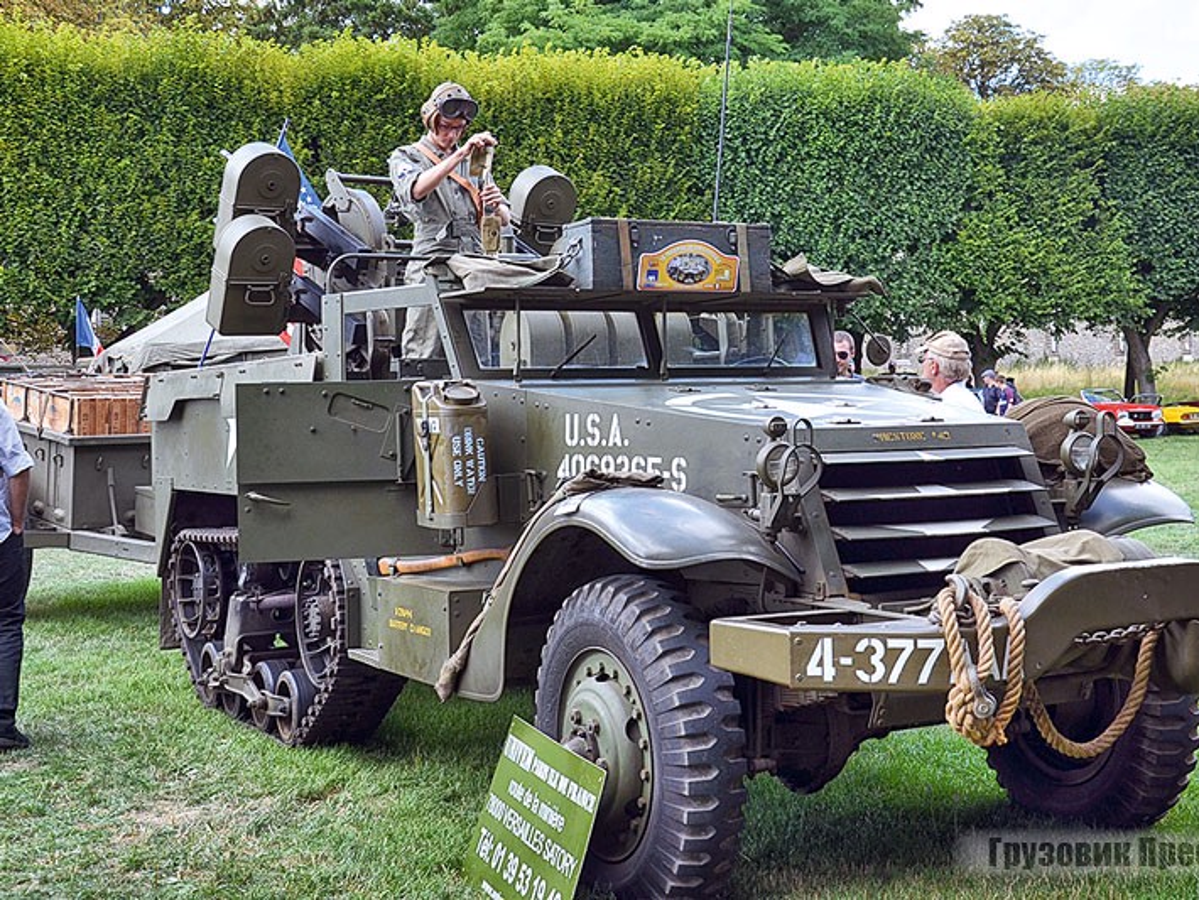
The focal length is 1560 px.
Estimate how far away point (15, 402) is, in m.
10.656
